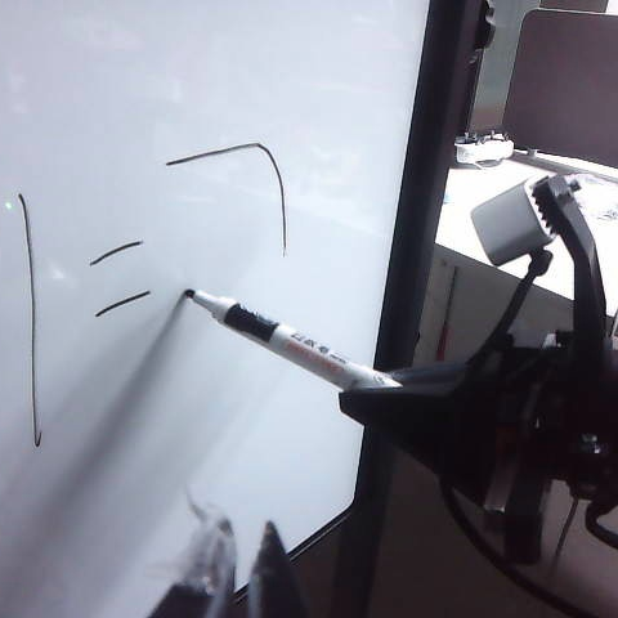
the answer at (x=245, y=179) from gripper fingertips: 254 millimetres
